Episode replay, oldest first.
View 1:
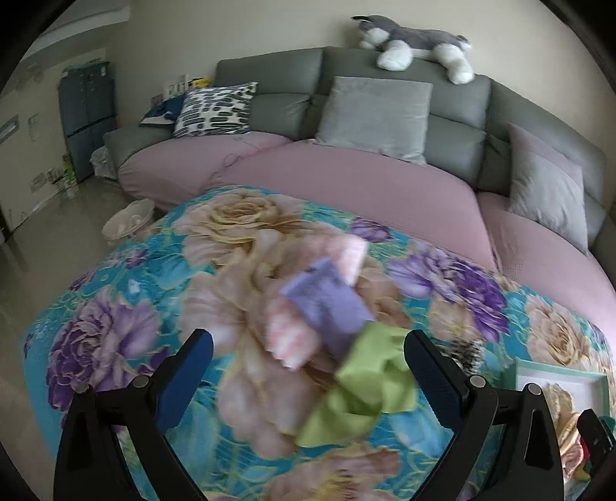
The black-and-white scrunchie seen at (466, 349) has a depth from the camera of 7.0 in.
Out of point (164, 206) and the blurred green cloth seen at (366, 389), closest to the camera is the blurred green cloth seen at (366, 389).
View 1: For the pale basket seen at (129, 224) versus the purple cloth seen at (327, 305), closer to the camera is the purple cloth.
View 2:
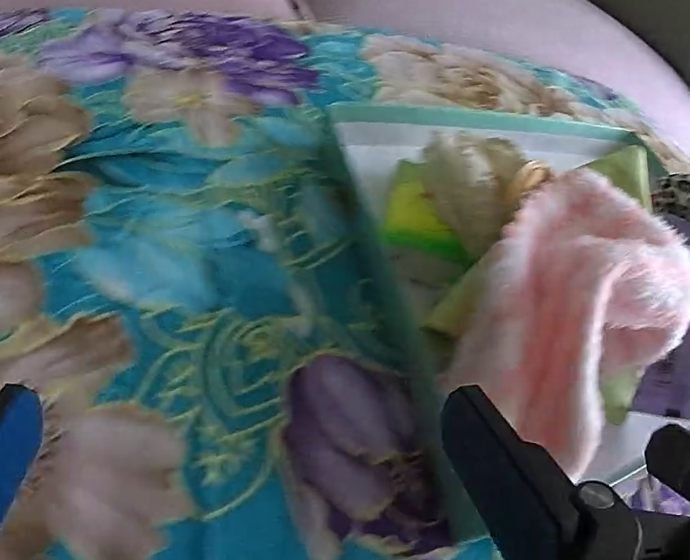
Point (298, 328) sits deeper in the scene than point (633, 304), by 1.6 in.
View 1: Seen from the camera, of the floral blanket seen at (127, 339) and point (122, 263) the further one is point (122, 263).
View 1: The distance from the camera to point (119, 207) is 63.0 in.
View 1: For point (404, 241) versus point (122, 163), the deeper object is point (122, 163).
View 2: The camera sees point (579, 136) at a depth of 14.1 in.
